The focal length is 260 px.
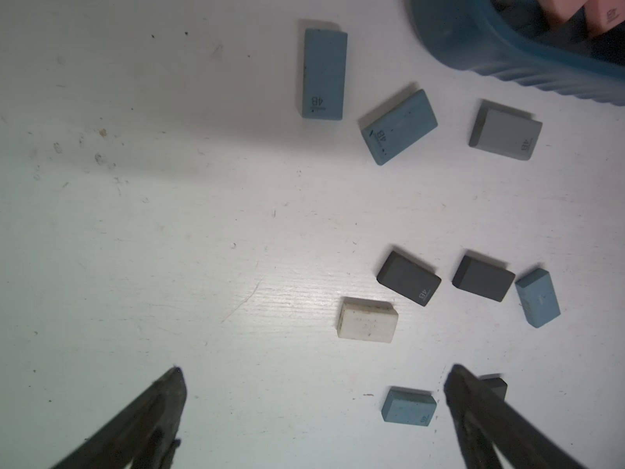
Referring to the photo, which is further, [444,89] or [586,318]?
[586,318]

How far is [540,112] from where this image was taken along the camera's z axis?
185 millimetres

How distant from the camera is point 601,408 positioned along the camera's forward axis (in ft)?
0.918

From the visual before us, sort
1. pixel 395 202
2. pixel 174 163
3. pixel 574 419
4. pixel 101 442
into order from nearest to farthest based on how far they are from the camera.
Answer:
pixel 101 442
pixel 174 163
pixel 395 202
pixel 574 419

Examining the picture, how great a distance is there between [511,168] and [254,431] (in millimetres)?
289

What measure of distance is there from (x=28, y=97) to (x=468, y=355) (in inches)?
14.17

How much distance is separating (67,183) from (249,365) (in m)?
0.169

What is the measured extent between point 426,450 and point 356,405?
0.099m

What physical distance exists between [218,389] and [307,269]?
118mm

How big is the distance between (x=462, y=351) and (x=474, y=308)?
40 millimetres

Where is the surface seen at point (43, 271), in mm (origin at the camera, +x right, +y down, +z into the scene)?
(-176, 22, 175)

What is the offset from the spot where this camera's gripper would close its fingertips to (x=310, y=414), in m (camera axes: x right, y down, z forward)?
(-0.003, 0.099, 0.138)

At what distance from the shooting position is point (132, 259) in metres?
0.180

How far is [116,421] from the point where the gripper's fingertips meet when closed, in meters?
0.059

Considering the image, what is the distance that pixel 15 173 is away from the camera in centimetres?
15.9

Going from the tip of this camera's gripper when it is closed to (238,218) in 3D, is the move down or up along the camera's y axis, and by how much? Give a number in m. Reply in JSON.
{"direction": "up", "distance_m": 0.060}

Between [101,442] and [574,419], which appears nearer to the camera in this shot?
[101,442]

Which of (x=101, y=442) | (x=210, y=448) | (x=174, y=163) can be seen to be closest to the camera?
(x=101, y=442)

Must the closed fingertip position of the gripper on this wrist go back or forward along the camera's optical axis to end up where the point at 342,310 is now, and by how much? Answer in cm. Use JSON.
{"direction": "forward", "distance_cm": 10.9}

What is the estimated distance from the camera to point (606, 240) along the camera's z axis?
0.726 feet

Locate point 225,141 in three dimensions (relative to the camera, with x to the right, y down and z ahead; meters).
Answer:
(-0.055, -0.055, 0.167)

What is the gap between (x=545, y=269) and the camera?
222 mm

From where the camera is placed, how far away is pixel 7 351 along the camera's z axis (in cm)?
18.7

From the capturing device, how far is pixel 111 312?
18.8 cm

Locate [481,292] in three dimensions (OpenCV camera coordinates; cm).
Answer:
(13.7, 4.4, 21.1)

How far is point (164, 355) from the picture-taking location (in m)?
0.201
